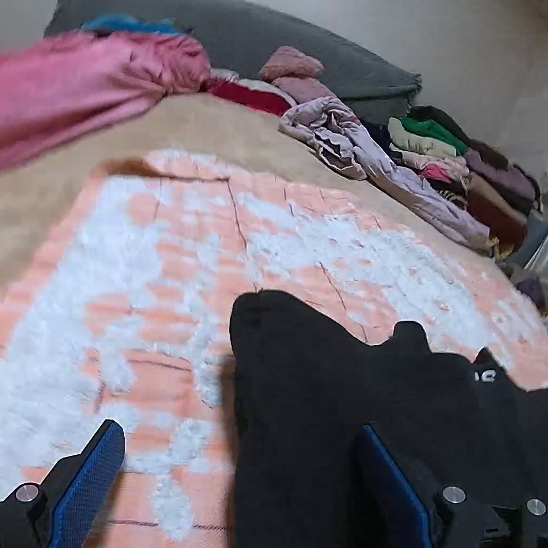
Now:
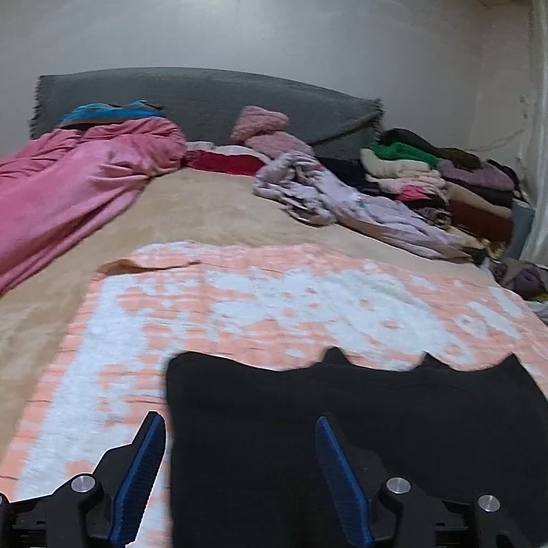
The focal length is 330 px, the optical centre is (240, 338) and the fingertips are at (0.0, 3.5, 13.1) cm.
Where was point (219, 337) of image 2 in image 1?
[262, 277]
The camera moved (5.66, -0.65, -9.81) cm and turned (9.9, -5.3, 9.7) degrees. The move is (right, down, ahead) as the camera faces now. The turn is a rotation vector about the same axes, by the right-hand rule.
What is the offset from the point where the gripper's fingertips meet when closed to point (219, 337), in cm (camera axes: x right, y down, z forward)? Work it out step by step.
Same point in image 1: (262, 277)
Lens distortion: small
Without the rotation = (262, 277) rotated by (-9.9, 5.3, -9.7) degrees = (286, 329)
Shift in x = 286 − 219 = 67 px
Pixels from centre = 286 − 240 = 46 px
Depth = (focal length × move right − pixels from centre × move ahead) / shift = (330 × 5.66 − 46 × (-9.81)) / 67 = (1867.8 − (-451.26)) / 67 = 2319.06 / 67 = 34.6 cm
Right of the camera = (x − centre x) × depth / focal length = (219 − 240) × 34.6 / 330 = -2.2 cm
Down from the camera = (y − centre y) × depth / focal length = (337 − 338) × 34.6 / 330 = -0.1 cm
From the fingertips = (right, down, depth) − fingertips = (-2.2, -0.1, 34.6) − (0.0, 3.5, 13.1) = (-2.2, -3.6, 21.5) cm
Between the fingers? no
